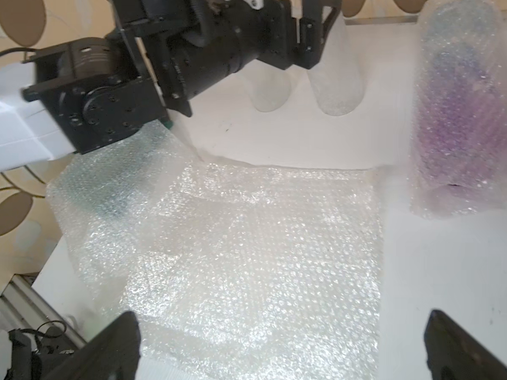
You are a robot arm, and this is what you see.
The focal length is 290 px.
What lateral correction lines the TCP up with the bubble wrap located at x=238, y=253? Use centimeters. 6.0 cm left
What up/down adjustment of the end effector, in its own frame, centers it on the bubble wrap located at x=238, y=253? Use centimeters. 23.0 cm down
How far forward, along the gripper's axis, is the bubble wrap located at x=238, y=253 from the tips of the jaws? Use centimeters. about 28.8 cm
